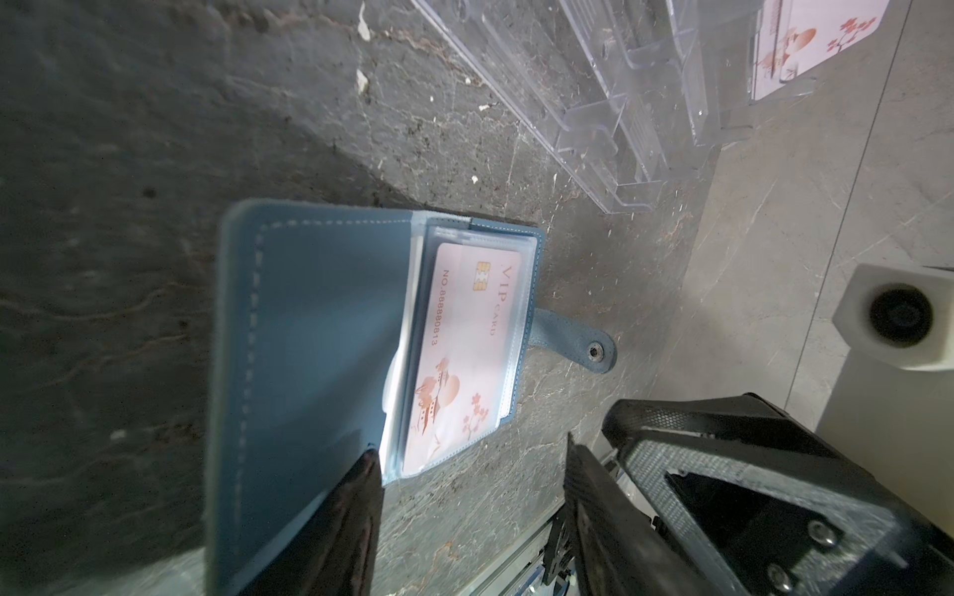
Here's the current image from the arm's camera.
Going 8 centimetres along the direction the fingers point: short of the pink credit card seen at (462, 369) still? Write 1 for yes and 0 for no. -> 0
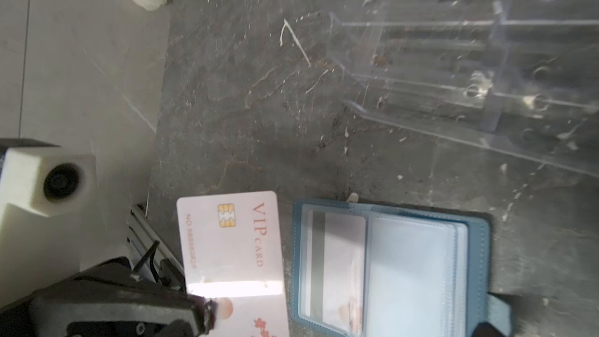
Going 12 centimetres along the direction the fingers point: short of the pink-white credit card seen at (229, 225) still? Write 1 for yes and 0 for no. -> 0
